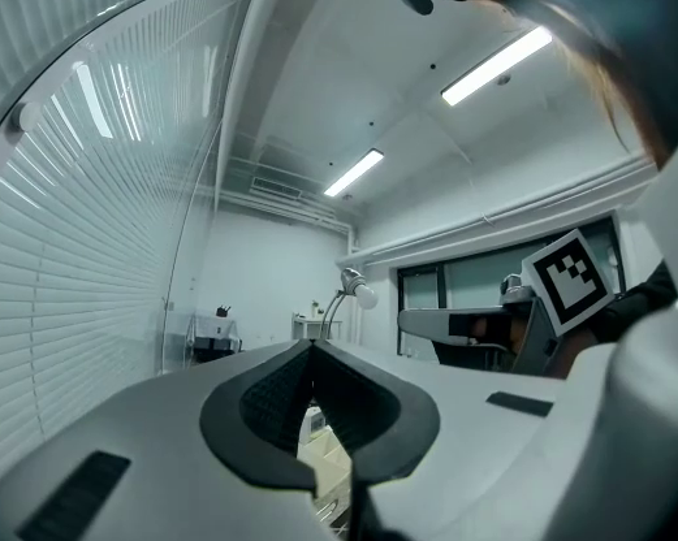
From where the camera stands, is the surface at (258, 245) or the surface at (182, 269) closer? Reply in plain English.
The surface at (182, 269).
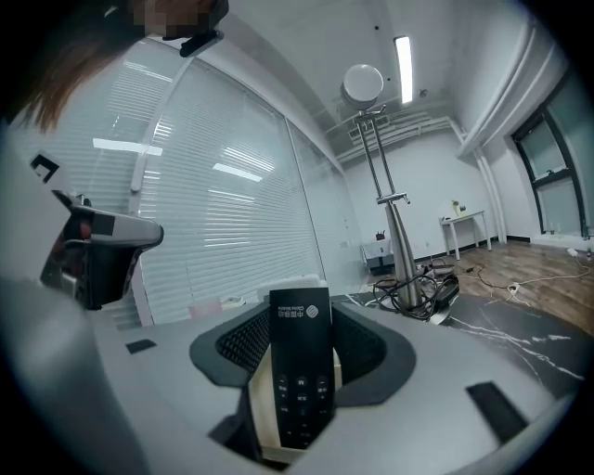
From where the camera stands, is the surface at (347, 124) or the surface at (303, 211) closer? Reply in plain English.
The surface at (303, 211).
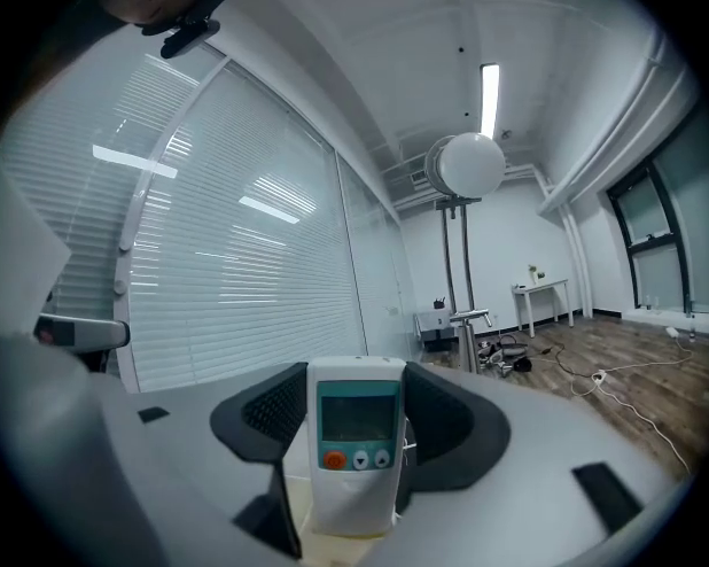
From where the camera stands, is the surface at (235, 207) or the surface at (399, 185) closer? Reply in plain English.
The surface at (235, 207).
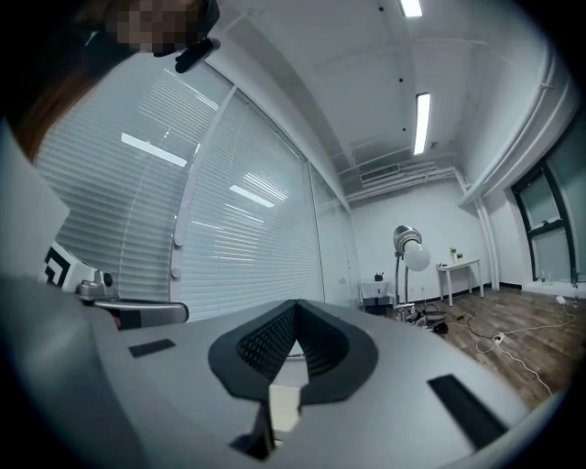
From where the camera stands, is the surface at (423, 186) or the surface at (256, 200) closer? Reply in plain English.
The surface at (256, 200).
